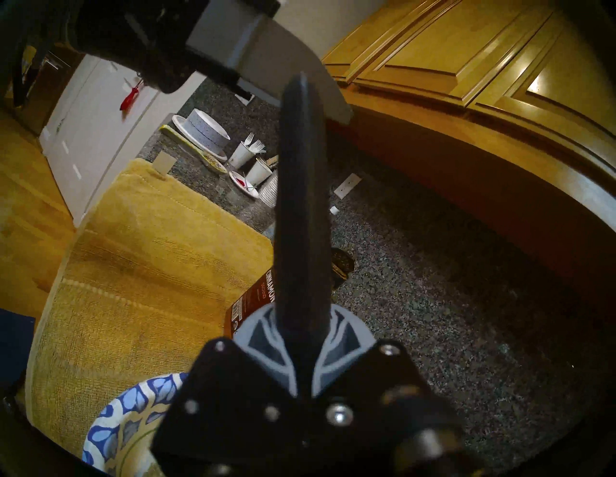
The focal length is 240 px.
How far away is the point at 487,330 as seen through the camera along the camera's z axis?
1.446 feet

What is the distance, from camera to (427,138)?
0.475 metres

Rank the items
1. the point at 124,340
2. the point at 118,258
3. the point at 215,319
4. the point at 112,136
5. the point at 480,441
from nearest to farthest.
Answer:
the point at 124,340 < the point at 118,258 < the point at 215,319 < the point at 480,441 < the point at 112,136

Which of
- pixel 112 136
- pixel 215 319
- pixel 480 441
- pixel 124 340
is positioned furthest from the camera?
pixel 112 136

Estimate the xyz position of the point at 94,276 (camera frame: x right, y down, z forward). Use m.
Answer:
(-0.209, 0.040, 0.203)

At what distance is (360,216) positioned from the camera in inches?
32.25

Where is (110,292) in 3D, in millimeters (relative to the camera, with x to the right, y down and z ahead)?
(-193, 56, 208)

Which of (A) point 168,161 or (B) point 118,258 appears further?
(A) point 168,161

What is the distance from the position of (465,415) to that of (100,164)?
1.727m

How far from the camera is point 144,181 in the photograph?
15.44 inches

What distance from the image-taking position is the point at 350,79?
2.347 ft

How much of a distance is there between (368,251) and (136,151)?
3.851 feet

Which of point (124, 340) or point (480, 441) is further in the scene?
point (480, 441)

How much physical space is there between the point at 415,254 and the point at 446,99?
15.29 inches

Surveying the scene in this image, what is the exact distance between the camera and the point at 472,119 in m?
0.379

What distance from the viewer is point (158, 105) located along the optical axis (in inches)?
38.72

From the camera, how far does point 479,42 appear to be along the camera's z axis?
0.411 meters

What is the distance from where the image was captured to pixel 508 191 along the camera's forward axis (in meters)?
0.367

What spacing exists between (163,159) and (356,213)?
0.623 metres

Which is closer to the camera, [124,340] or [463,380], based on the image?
[124,340]

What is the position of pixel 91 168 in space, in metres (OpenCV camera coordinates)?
(-1.150, -0.367, 1.078)

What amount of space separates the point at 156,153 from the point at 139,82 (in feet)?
2.676

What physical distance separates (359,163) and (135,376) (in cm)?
96.4
